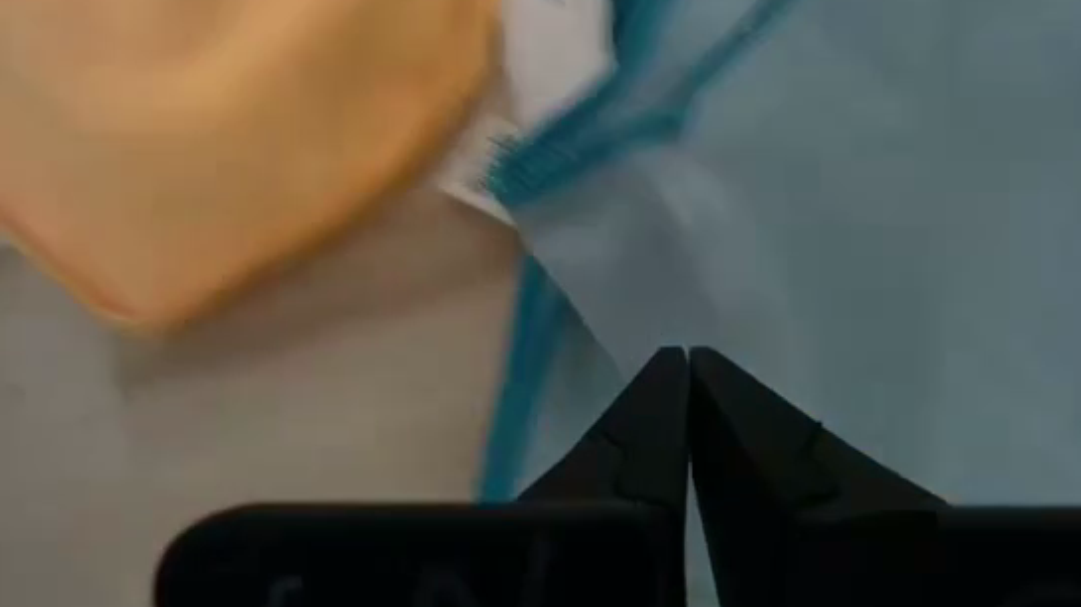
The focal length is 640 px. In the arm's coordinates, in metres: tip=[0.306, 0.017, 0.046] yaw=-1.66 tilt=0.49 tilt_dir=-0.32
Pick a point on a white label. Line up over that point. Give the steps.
White label: at (540, 26)
Where the gripper would land: (647, 370)
Gap right in the image ≈ -0.028 m
Gap up in the image ≈ 0.090 m
Image right, in the arm's axes = (cos(yaw), sin(yaw)) = (cos(-1.66), sin(-1.66)) = (-0.089, -0.996)
Image up, in the arm's axes = (-sin(yaw), cos(yaw)) = (0.996, -0.089)
Move = gap right × image right + gap up × image up = -0.028 × (-0.089, -0.996) + 0.090 × (0.996, -0.089) = (0.092, 0.020) m
New position = tip + move = (0.306, 0.017) + (0.092, 0.020) = (0.398, 0.037) m
Length of the move = √(0.092² + 0.020²) = 0.094 m
Lined up already (within 0.02 m)? 0.094 ≥ 0.02, so no
